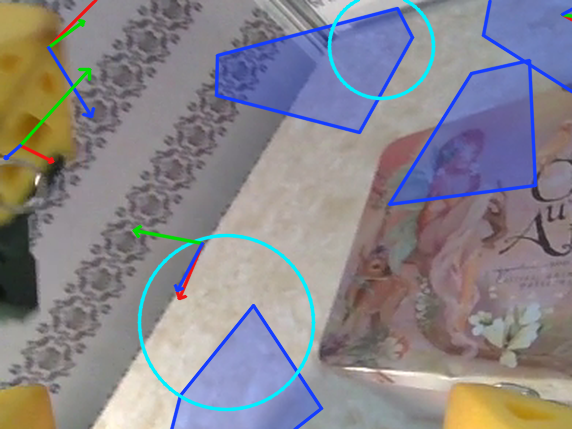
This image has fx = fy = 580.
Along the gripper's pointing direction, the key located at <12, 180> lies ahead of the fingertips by 82 mm.
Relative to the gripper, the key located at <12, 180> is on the left.
